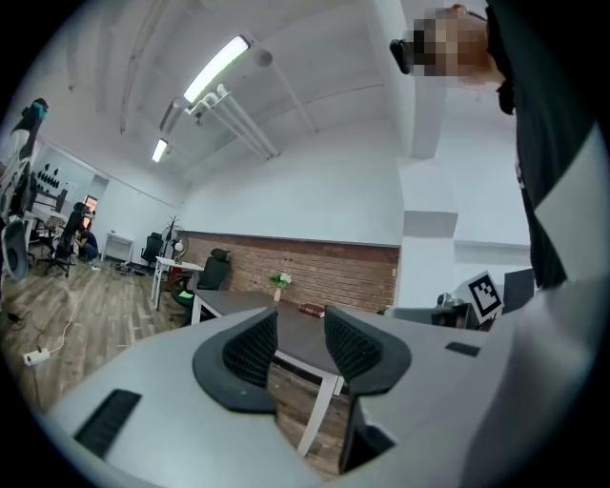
How far off is point (258,298) from whoever took this picture?
a. 0.59 m
b. 0.88 m
c. 1.32 m
d. 1.97 m
-> c
depth of point (310,152)
a. 0.85 m
b. 1.81 m
-> b
Point (336,257) closer than 0.81 m to the lens?
a. Yes
b. No
-> b
How big is the depth gap between point (206,258) and point (319,260)?
a. 1.94 m
b. 1.04 m
-> b
How far is point (319,260) away from point (206,258)?
a. 1.23 m
b. 2.34 m
-> b
How far off is point (196,248) from whoever took this picture?
a. 2.85 m
b. 1.63 m
c. 0.93 m
d. 4.99 m
-> a
